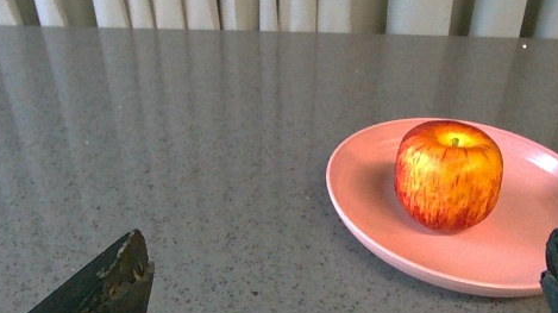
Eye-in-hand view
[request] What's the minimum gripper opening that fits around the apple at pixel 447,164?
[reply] 6.7 centimetres.
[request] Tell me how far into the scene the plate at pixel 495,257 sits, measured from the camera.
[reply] 30.8 centimetres.
